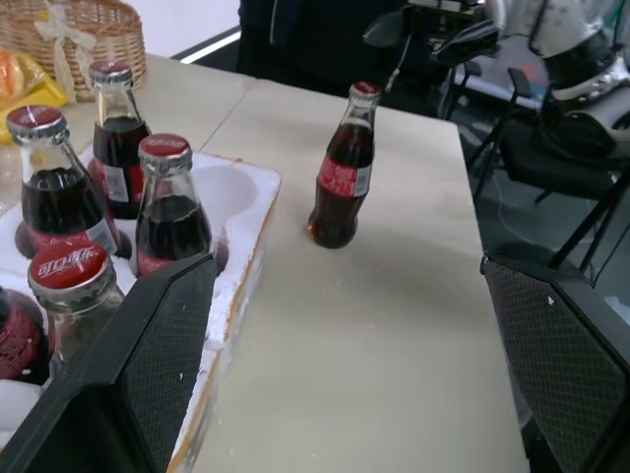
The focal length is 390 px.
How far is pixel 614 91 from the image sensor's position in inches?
14.31

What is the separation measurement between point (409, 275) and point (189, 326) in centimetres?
36.3

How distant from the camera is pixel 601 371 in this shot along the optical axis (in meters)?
0.06

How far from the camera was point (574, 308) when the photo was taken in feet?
0.22

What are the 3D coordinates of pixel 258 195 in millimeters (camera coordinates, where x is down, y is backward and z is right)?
(-37, -328, -47)

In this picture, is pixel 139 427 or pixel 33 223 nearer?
pixel 139 427

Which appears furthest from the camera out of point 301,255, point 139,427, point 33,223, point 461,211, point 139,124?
point 461,211

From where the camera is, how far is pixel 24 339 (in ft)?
0.69

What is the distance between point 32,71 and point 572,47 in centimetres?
61.8

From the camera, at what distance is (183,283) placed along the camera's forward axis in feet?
0.26

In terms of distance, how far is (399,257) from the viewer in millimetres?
438

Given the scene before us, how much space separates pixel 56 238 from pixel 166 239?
73mm

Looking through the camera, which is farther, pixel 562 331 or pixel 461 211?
pixel 461 211

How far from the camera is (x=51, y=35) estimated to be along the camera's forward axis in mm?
496

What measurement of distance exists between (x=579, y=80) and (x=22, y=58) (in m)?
0.64

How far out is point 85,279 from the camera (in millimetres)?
146

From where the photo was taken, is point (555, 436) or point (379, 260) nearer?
point (555, 436)

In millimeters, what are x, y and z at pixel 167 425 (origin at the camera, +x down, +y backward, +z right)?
(34, -71, -27)

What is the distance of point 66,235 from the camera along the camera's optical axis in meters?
0.24

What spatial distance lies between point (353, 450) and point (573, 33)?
40.9 cm

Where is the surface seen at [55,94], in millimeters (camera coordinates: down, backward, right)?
(-194, -514, -344)

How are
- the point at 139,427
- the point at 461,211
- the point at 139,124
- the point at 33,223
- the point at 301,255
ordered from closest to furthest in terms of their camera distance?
the point at 139,427, the point at 33,223, the point at 139,124, the point at 301,255, the point at 461,211
